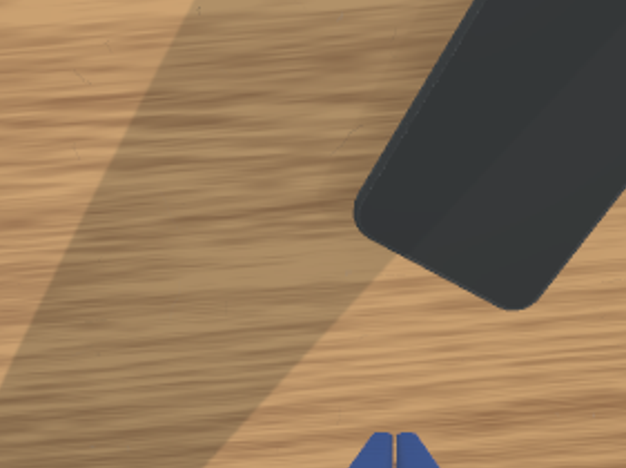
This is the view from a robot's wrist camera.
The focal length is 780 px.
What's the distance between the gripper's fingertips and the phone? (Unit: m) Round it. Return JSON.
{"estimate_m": 0.13}
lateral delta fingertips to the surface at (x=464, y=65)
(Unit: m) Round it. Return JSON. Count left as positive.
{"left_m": -0.02}
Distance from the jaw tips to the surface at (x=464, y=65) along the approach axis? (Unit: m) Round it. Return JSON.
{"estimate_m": 0.11}
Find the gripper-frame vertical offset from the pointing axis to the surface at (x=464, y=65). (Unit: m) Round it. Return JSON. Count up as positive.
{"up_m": 0.06}
